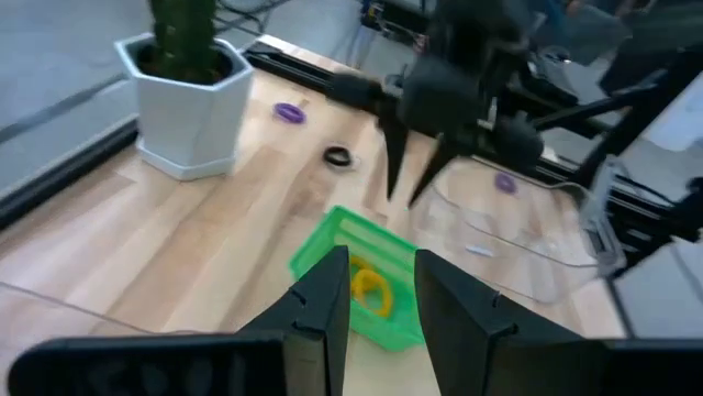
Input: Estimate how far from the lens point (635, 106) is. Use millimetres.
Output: 636 millimetres.
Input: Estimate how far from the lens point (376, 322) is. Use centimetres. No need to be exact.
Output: 35 centimetres.
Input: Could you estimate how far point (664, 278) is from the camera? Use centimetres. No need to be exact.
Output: 224 centimetres.
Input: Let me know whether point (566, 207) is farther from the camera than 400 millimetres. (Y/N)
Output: Y.
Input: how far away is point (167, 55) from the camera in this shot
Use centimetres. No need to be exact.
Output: 39 centimetres.
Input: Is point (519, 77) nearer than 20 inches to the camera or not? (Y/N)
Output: N.
